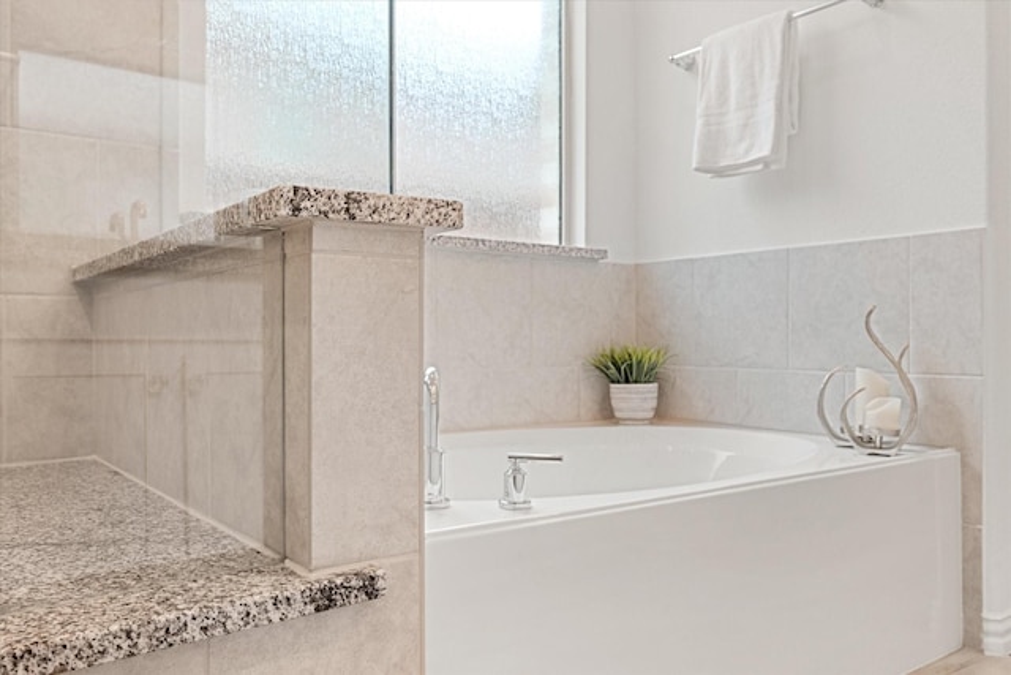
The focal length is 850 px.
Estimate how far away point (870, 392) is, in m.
2.227
